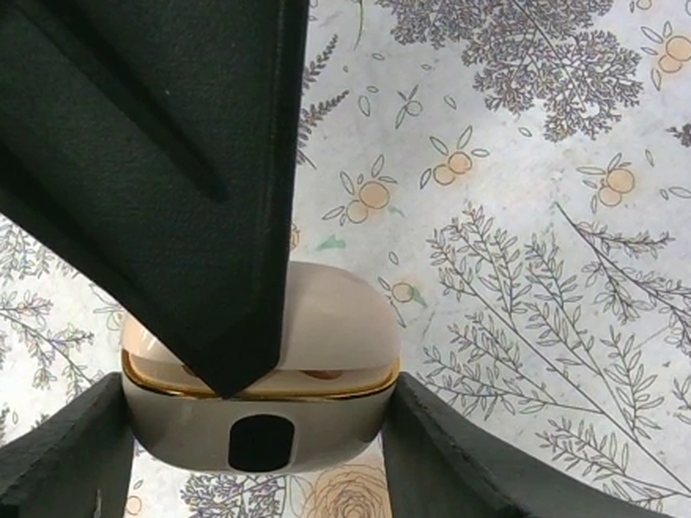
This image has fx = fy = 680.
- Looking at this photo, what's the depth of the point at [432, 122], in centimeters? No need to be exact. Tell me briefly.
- 30 cm, roughly.
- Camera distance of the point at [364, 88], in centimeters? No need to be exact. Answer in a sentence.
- I'd estimate 30 cm.
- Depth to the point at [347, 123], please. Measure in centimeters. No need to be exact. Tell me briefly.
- Approximately 30 cm.
